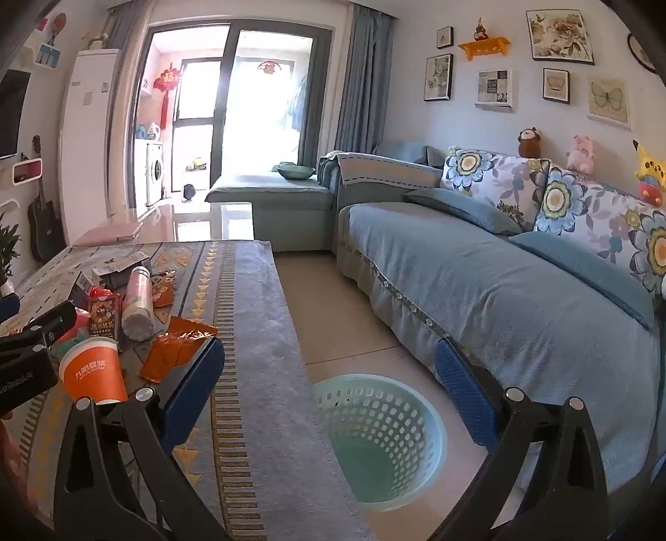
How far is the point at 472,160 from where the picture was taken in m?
1.16 metres

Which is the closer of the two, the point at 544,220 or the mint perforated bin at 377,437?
the mint perforated bin at 377,437

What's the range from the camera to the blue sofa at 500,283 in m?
0.54 metres

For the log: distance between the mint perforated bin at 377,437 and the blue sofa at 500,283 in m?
0.47 metres

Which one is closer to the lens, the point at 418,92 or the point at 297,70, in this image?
the point at 418,92

